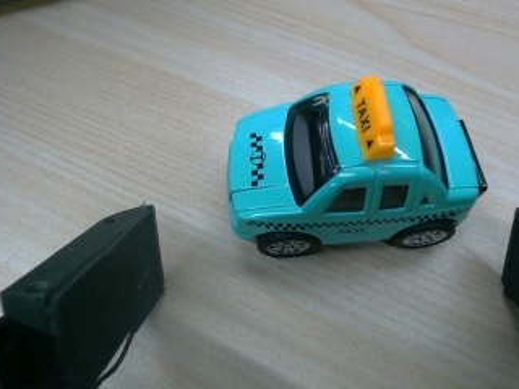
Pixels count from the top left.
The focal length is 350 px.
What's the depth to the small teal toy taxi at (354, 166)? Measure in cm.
7.7 centimeters
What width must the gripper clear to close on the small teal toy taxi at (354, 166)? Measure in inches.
1.6 inches
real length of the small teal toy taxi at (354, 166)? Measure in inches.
2.5 inches
